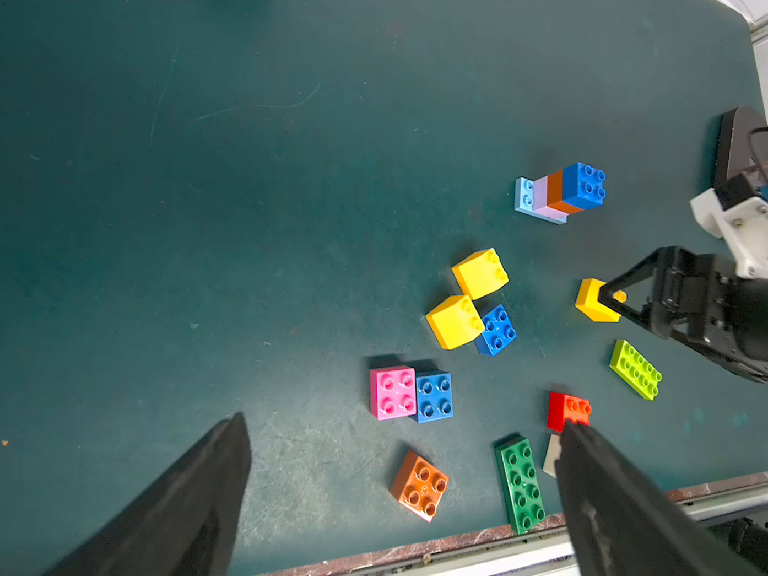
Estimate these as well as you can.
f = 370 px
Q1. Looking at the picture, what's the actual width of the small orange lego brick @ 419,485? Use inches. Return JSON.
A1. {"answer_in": 1.5}

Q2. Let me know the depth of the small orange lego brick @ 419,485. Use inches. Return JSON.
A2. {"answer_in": 10.9}

